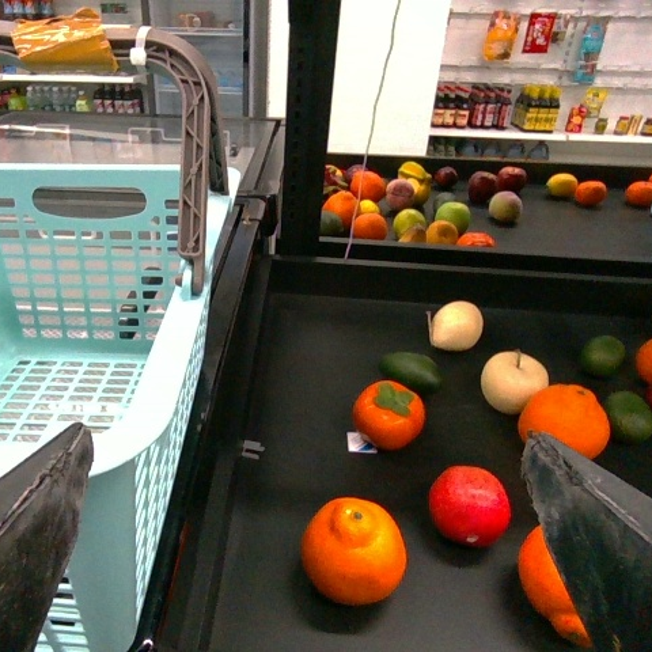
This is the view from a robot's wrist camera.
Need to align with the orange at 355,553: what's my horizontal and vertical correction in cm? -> 7.5 centimetres to the right, 32.8 centimetres down.
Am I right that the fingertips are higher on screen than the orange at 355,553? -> Yes.
